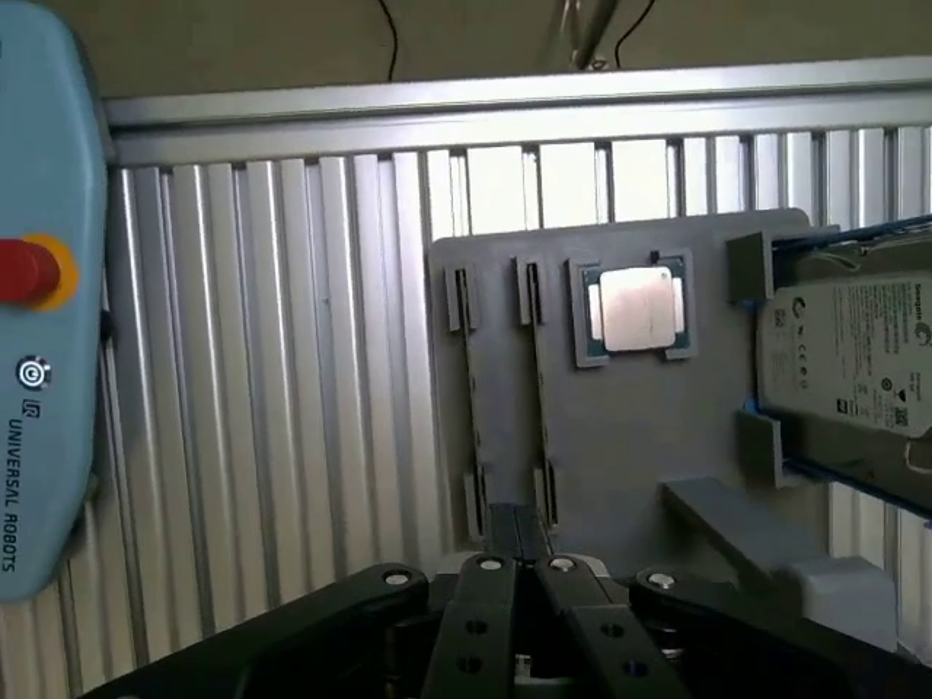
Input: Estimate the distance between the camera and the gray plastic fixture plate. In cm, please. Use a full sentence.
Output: The gray plastic fixture plate is at a depth of 31.2 cm.
